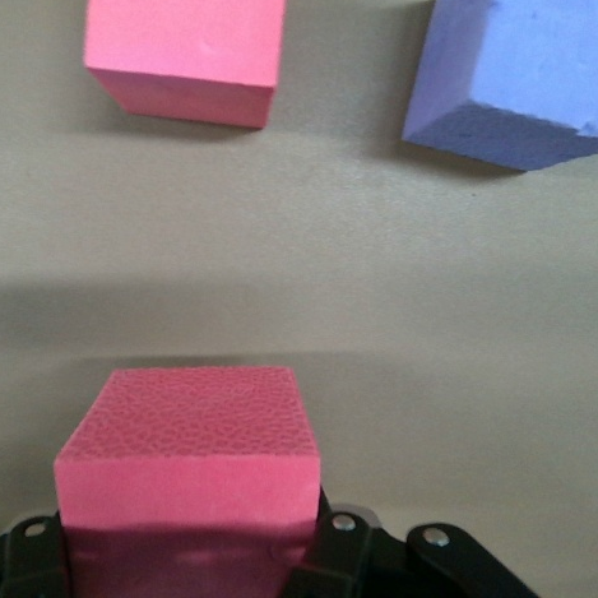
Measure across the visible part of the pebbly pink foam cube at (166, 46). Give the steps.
Real size ≈ 5.9 cm
Opposite edges: (86, 39), (280, 57)
Size in pixels = sqrt((280 - 86)^2 + (57 - 39)^2) = 195 px
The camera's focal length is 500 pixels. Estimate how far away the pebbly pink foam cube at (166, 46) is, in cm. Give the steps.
Depth = focal length * real size / size in pixels = 500 * 5.9 / 195 = 15.1 cm
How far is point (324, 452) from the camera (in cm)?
22.3
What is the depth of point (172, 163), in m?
0.21
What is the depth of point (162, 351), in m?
0.22
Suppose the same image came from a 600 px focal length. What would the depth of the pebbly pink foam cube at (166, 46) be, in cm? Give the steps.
Depth = focal length * real size / size in pixels = 600 * 5.9 / 195 = 18.2 cm
